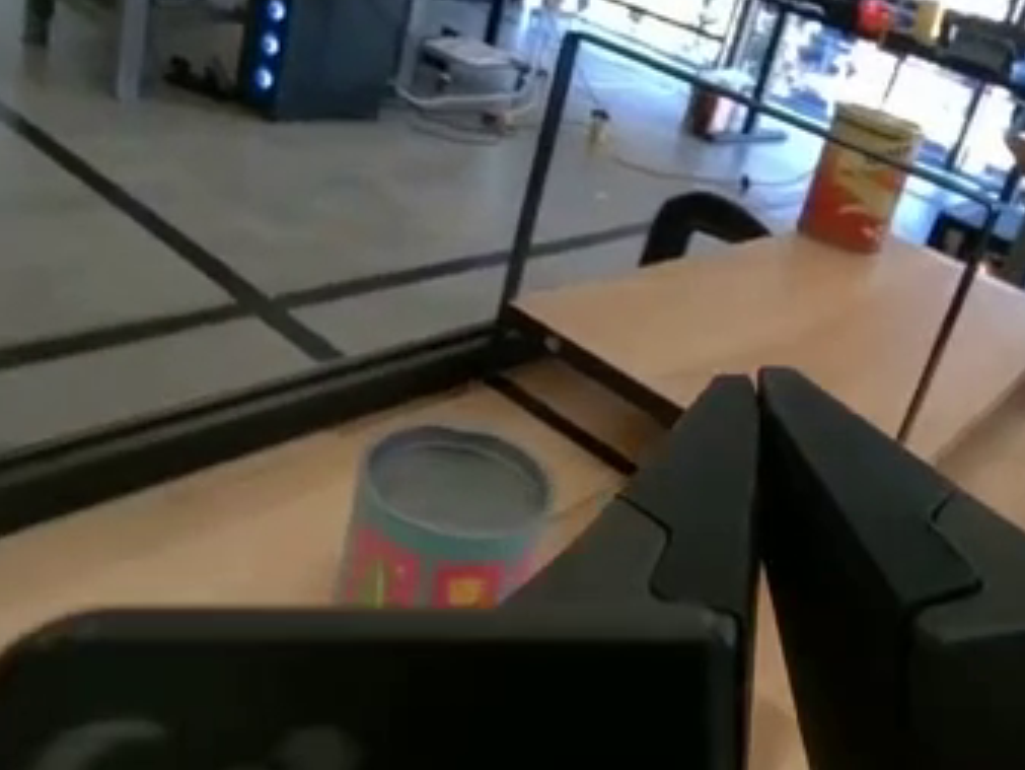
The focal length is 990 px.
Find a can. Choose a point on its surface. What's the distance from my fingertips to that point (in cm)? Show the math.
Where the fingertips would meet: at (752, 414), depth ≈ 11.0 cm
Can: at (445, 512), depth ≈ 31.7 cm
Ahead = object depth - fingertip depth = 31.7 - 11.0 = 20.7 cm
Right of the fingertips ≈ -7.9 cm
Down from the fingertips ≈ 6.8 cm
Total distance = sqrt(ahead^2 + right^2 + down^2) = sqrt(20.7^2 + (-7.9)^2 + 6.8^2) = 23.2 cm
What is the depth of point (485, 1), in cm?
465.8
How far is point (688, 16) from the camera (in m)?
4.482
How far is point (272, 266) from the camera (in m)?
2.445
